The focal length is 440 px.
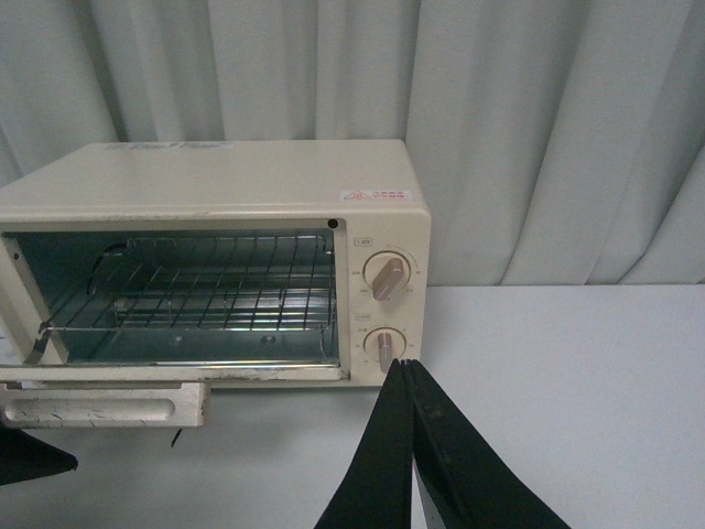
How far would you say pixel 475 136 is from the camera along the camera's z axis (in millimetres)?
477

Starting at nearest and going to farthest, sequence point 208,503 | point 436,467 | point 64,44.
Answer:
point 436,467, point 208,503, point 64,44

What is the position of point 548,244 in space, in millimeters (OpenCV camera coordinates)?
(240, -32, 539)

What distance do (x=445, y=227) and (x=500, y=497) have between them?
49.8 cm

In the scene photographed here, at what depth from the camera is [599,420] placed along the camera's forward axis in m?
0.408

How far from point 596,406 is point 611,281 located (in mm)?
237

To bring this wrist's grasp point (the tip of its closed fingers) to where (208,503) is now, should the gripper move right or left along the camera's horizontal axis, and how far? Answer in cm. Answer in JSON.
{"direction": "left", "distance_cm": 12.0}

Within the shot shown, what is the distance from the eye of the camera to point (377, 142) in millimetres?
473

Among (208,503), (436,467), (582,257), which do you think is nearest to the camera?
(436,467)

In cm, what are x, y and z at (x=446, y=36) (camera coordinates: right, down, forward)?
(8.9, -22.2, 41.5)

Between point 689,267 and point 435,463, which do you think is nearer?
point 435,463

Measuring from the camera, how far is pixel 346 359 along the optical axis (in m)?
0.386

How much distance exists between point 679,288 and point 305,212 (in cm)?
55.3

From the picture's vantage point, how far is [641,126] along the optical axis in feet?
1.450

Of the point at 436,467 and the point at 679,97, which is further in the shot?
the point at 679,97

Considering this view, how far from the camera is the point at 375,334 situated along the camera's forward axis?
368mm

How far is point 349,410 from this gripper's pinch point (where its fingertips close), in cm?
33.0

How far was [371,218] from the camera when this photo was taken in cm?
31.6

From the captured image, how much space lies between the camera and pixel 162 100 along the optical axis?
0.464m

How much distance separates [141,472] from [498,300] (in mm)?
437

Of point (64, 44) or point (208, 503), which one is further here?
point (64, 44)

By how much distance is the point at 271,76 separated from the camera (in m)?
0.447

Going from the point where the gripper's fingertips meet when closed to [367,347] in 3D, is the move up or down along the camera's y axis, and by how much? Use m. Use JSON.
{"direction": "down", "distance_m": 0.044}

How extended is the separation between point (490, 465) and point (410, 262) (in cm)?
27.0

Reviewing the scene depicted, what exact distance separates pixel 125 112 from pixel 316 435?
0.416 meters

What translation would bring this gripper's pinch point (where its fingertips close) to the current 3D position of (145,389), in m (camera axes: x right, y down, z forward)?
(-0.127, 0.046, 0.149)

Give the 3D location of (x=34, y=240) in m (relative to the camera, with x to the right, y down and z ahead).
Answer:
(-0.268, -0.024, 0.365)
